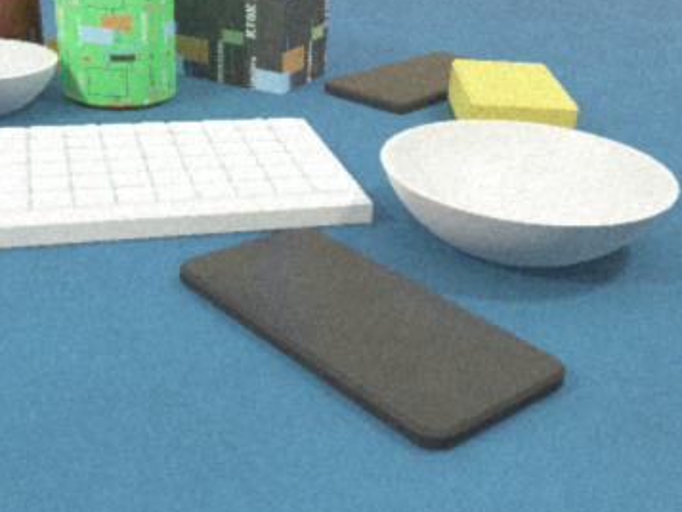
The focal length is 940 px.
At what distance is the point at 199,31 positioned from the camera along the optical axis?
2.206ft

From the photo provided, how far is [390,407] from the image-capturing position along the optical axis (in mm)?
314

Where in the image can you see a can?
[113, 10]

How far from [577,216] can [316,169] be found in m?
0.136

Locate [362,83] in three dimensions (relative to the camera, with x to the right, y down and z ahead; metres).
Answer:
(0.015, -0.122, 0.674)

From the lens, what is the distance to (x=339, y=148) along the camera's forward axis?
57.1 centimetres

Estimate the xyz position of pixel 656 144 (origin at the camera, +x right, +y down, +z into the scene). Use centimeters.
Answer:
(20.6, -7.3, 61.5)

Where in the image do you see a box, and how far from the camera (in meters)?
[249,23], 0.653 meters

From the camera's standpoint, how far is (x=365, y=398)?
32.1cm

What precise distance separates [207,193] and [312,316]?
0.111 metres

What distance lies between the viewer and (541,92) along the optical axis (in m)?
0.584

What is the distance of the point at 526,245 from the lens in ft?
1.311

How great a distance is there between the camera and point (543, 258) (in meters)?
0.410

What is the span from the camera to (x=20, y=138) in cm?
50.5

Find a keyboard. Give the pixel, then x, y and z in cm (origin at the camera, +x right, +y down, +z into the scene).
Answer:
(8, 192), at (-15.4, -2.9, 43.9)
